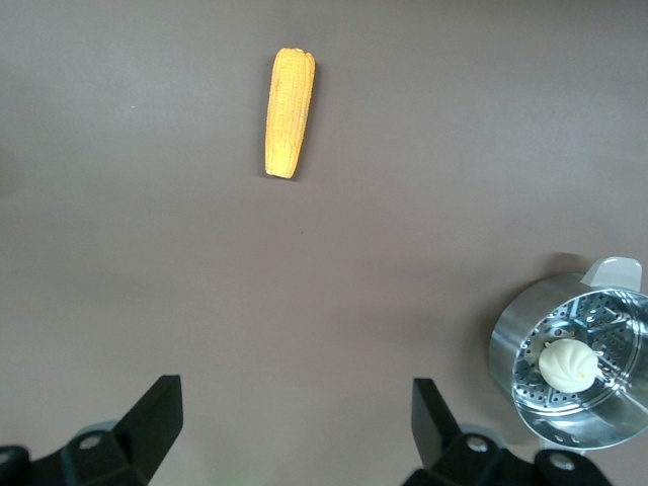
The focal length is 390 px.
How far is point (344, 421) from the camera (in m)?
0.619
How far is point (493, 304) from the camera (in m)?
0.583
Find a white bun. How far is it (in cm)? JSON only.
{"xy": [569, 365], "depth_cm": 55.4}
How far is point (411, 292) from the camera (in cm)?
57.5
